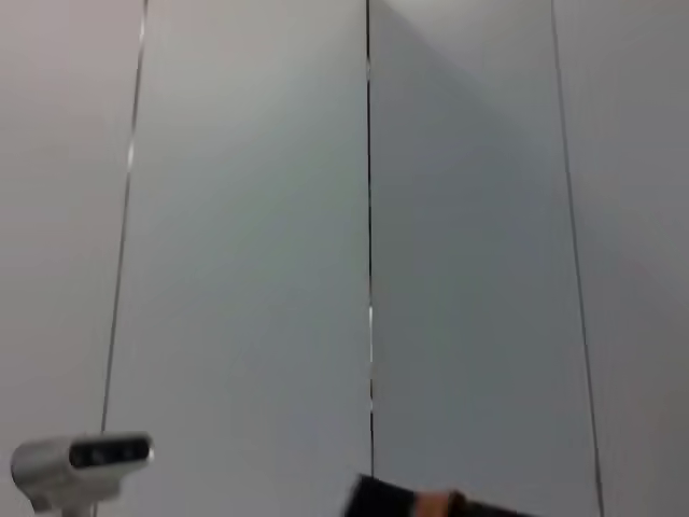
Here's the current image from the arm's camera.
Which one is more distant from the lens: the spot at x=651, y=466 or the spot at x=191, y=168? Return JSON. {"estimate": "spot at x=191, y=168"}
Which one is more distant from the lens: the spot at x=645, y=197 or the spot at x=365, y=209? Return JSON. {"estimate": "spot at x=365, y=209"}
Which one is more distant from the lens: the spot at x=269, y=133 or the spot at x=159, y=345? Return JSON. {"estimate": "spot at x=269, y=133"}
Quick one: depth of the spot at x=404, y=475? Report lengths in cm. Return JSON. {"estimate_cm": 100}
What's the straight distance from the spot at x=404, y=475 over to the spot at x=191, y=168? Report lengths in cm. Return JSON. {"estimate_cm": 57}
